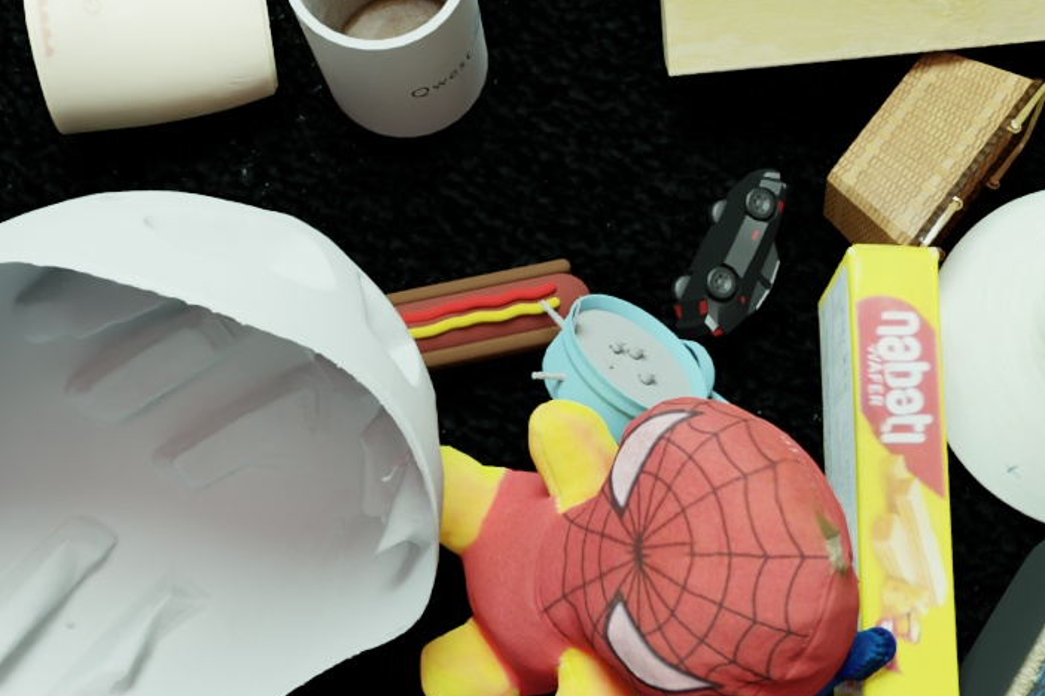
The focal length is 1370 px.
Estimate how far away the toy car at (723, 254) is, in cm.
66.5
